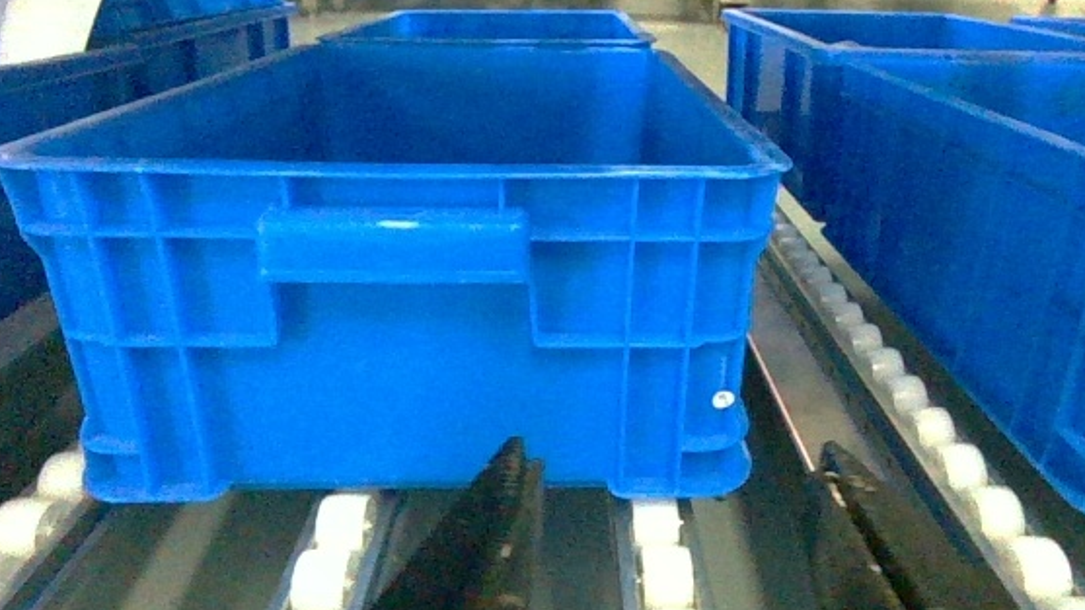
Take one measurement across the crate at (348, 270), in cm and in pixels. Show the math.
Real size: about 29.1 cm
Edges: (48, 273), (753, 268)
Size in pixels = sqrt((753 - 48)^2 + (273 - 268)^2) = 705 px
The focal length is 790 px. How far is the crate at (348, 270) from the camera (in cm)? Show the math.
Distance = focal length * real size / size in pixels = 790 * 29.1 / 705 = 32.6 cm
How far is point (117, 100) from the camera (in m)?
0.638
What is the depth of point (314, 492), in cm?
39.5
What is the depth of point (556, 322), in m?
0.337
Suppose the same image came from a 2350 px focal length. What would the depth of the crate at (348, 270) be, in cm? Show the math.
Distance = focal length * real size / size in pixels = 2350 * 29.1 / 705 = 97.0 cm
